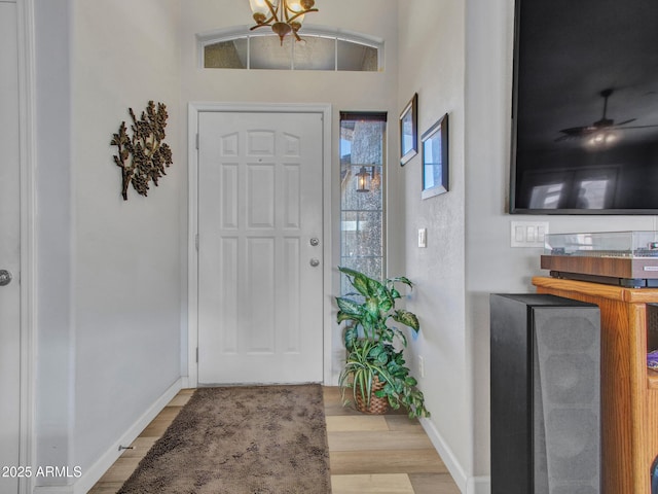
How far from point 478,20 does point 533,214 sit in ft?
2.66

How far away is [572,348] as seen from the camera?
1.03 m

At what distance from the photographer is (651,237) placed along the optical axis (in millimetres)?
1022

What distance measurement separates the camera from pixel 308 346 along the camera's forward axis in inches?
104

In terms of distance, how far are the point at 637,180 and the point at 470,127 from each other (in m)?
0.67

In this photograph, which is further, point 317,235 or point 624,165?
point 317,235

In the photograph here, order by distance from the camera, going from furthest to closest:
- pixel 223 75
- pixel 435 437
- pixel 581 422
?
pixel 223 75 → pixel 435 437 → pixel 581 422

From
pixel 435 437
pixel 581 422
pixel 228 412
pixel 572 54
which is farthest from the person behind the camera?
pixel 228 412

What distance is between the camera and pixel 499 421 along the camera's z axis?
4.13ft

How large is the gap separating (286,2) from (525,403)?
2.26m

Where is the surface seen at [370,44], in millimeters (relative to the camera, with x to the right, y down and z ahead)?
(309, -1499, 2717)

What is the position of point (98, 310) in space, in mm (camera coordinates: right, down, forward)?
(-1019, 279, 1616)

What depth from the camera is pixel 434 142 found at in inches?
71.7

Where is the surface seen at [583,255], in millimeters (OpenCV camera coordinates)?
(826, 28, 1188)

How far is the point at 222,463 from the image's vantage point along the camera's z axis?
1690 mm

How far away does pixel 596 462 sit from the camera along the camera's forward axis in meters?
1.03

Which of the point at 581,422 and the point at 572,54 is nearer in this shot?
the point at 581,422

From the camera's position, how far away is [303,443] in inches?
73.3

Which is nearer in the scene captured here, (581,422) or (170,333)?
(581,422)

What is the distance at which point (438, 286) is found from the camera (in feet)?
5.92

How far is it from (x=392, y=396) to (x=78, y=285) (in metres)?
1.68

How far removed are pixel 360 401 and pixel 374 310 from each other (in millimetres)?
560

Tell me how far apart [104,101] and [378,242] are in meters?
1.85
